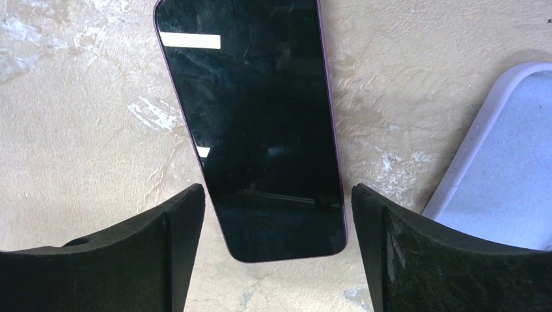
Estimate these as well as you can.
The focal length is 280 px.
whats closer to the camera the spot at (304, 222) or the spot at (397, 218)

Pretty sure it's the spot at (397, 218).

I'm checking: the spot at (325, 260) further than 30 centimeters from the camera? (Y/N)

N.

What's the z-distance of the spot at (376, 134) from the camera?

About 14 centimeters from the camera.

